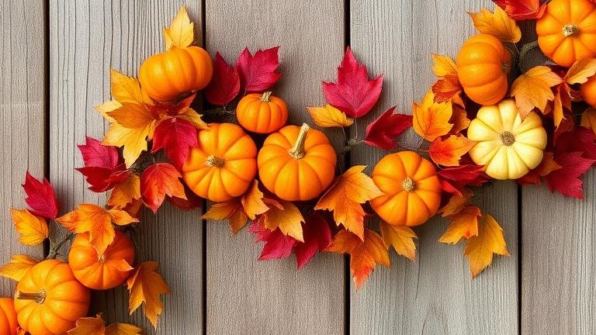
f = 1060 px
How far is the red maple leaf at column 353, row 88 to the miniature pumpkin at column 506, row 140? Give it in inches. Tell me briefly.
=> 6.1 inches or so.
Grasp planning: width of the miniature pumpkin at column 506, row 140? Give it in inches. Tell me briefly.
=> Maybe 2.9 inches.
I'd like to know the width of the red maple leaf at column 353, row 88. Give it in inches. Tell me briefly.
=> roughly 2.2 inches
